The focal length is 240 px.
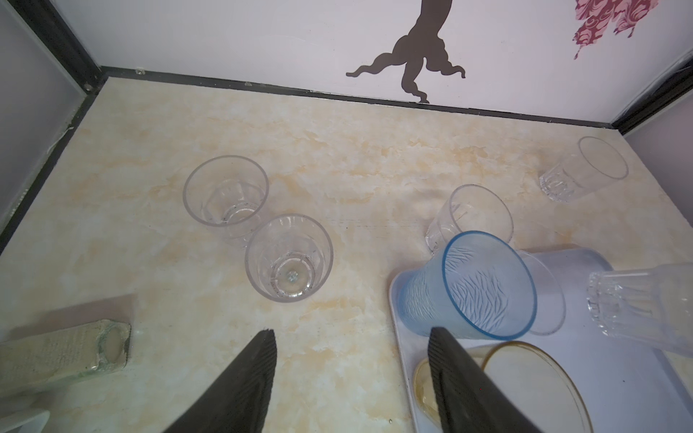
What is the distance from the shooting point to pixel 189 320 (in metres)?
0.272

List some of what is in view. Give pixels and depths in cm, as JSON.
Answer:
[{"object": "bottle", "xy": [63, 356], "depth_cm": 20.9}]

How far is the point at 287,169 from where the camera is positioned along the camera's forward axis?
1.270 ft

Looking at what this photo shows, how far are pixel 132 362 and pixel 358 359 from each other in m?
0.235

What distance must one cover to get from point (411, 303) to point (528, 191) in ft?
1.158

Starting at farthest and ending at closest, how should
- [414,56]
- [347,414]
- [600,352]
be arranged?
[414,56], [600,352], [347,414]

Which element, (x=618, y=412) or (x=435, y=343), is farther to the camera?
(x=618, y=412)

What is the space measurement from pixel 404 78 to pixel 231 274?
469 millimetres

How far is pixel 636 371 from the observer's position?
32.7 cm

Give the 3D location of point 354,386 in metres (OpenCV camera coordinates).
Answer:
(0.004, 0.188, 0.270)

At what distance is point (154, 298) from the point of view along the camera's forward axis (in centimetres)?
27.5

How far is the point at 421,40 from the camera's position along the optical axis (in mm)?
454

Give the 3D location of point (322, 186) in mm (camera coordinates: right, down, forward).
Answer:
(-44, -29, 383)

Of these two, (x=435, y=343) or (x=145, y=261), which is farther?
(x=145, y=261)

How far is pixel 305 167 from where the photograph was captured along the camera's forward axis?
15.50 inches

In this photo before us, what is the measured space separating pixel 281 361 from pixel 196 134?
1.113 feet

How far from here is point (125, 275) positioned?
281mm

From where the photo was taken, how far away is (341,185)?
0.390 meters
